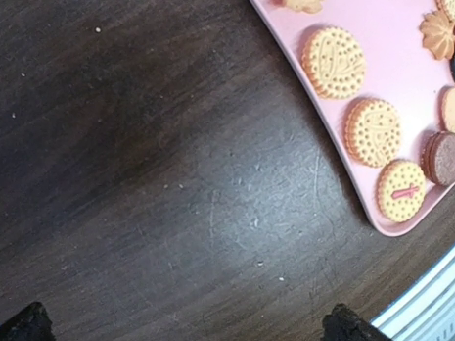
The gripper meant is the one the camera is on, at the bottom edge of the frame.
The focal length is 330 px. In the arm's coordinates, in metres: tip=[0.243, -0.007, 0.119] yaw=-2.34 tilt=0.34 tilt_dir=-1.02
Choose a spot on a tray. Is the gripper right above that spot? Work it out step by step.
Tray: pixel (352, 0)
Spot straight below the gripper: (172, 224)
Error right in the picture ≈ 0.128 m
Error up in the picture ≈ 0.156 m
Picture right, in the arm's axes = (cos(yaw), sin(yaw)) = (cos(-2.34), sin(-2.34)) = (-0.696, -0.718)
Picture up, in the arm's axes = (-sin(yaw), cos(yaw)) = (0.718, -0.696)
Move = error right × picture right + error up × picture up = 0.128 × (-0.696, -0.718) + 0.156 × (0.718, -0.696) = (0.023, -0.200) m
Goal = tip + move = (0.243, -0.007) + (0.023, -0.200) = (0.266, -0.207) m
Length of the move = √(0.023² + (-0.200)²) = 0.201 m
Lined up (within 0.02 m)? 0.201 ≥ 0.02, so no
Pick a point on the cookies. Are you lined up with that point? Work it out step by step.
Cookies: pixel (334, 63)
Spot straight below the gripper: (172, 224)
Error right in the picture ≈ 0.102 m
Error up in the picture ≈ 0.104 m
Picture right, in the arm's axes = (cos(yaw), sin(yaw)) = (cos(-2.34), sin(-2.34)) = (-0.696, -0.718)
Picture up, in the arm's axes = (-sin(yaw), cos(yaw)) = (0.718, -0.696)
Move = error right × picture right + error up × picture up = 0.102 × (-0.696, -0.718) + 0.104 × (0.718, -0.696) = (0.004, -0.146) m
Goal = tip + move = (0.243, -0.007) + (0.004, -0.146) = (0.247, -0.153) m
Length of the move = √(0.004² + (-0.146)²) = 0.146 m
Lined up (within 0.02 m)? 0.146 ≥ 0.02, so no
